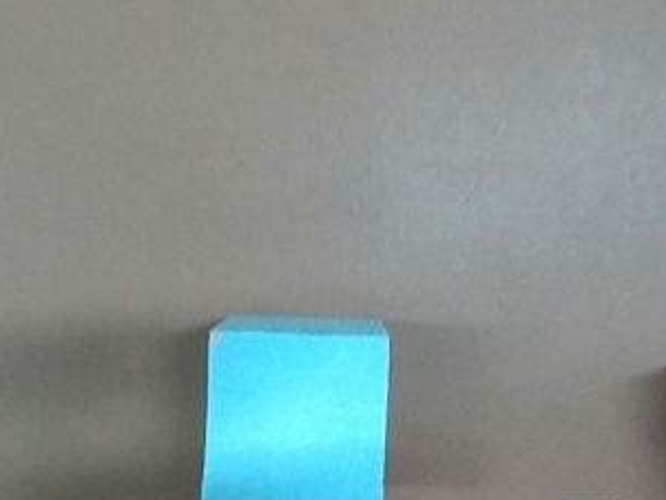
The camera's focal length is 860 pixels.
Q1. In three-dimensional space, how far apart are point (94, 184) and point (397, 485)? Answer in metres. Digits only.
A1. 0.164

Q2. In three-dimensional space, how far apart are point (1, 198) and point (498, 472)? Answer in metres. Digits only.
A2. 0.219

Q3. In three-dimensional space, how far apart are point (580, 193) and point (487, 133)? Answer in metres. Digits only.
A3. 0.043

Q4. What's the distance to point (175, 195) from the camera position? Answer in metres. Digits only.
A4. 0.333

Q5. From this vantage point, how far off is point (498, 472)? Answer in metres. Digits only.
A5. 0.332

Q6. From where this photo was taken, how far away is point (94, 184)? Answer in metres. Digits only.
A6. 0.334

